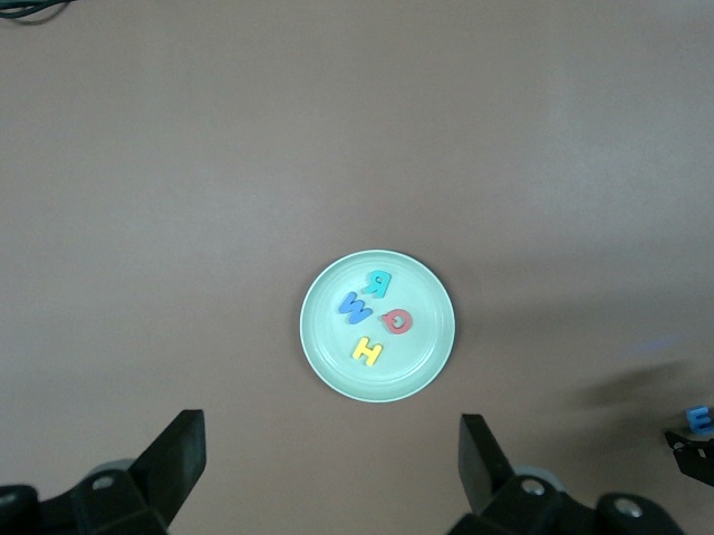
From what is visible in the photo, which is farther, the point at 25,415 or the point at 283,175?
the point at 25,415

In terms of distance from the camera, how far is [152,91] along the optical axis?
57.5 cm

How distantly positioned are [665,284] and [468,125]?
33.6 centimetres

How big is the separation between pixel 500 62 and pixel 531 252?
0.25 m

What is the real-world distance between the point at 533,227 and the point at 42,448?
2.484 ft

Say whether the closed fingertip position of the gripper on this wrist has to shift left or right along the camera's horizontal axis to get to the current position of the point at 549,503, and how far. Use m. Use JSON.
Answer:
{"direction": "right", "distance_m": 0.054}

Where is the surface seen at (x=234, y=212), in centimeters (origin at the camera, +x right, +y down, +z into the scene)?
(-16.9, -8.1, 58.3)

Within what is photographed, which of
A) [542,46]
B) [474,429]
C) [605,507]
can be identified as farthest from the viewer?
[542,46]

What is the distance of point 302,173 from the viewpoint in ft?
1.89

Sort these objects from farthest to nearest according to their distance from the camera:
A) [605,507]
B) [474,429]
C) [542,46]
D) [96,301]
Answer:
[96,301]
[542,46]
[474,429]
[605,507]

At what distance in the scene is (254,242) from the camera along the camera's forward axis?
585mm

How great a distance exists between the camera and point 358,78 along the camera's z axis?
1.846ft

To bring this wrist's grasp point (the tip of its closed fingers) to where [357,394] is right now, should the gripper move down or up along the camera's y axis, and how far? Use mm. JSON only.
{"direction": "down", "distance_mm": 100}

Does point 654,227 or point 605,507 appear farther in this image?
point 654,227

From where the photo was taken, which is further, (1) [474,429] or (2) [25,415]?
(2) [25,415]

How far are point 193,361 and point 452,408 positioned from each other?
0.36m

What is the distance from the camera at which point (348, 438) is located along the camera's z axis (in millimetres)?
601

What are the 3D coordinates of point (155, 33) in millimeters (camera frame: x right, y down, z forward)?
(-272, -317, 570)

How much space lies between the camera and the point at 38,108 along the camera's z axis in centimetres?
58.2

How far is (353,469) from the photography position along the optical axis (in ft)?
1.99

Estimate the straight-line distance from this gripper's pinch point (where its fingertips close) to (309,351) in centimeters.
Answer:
41.2

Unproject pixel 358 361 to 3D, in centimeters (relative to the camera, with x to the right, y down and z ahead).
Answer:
(-0.2, 12.1, 58.4)

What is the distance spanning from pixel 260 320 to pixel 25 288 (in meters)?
0.34

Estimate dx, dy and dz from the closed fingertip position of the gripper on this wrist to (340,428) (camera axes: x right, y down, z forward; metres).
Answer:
(-0.017, 0.155, 0.436)

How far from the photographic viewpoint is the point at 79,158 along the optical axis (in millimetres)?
585

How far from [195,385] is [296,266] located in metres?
0.22

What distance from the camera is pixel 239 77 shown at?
0.57 meters
